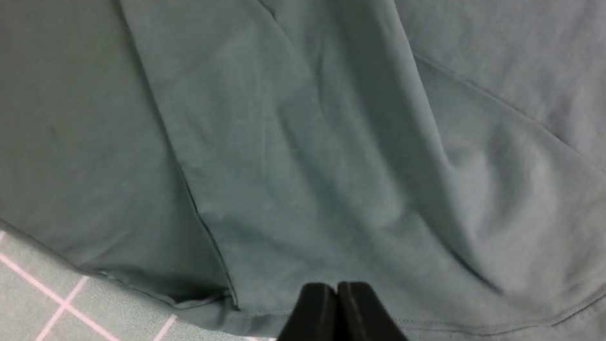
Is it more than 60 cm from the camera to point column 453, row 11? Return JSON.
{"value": false}
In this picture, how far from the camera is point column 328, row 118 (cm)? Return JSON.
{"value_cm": 30.7}
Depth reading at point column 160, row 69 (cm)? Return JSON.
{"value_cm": 30.8}
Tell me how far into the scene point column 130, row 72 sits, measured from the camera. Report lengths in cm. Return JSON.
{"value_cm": 30.9}
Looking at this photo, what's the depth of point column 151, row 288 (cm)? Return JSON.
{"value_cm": 30.1}
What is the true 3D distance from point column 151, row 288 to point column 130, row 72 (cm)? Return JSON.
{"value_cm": 11.2}
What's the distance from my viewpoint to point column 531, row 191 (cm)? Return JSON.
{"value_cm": 30.7}
